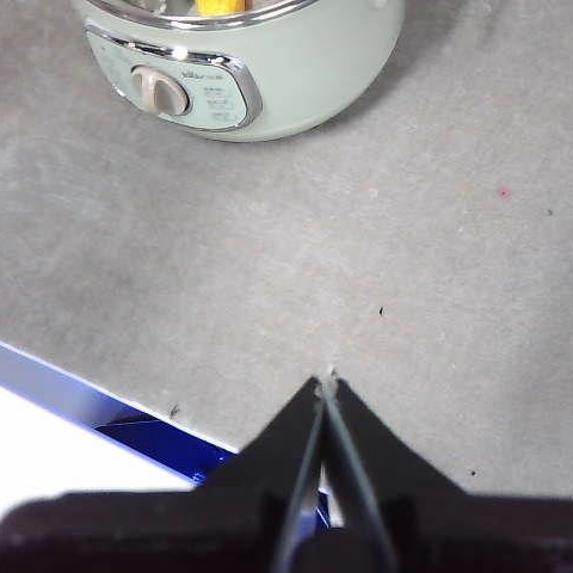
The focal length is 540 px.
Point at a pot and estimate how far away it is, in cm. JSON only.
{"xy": [251, 61], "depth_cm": 33.7}
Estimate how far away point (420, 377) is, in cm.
37.7
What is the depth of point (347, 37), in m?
0.361
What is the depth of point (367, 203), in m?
0.419
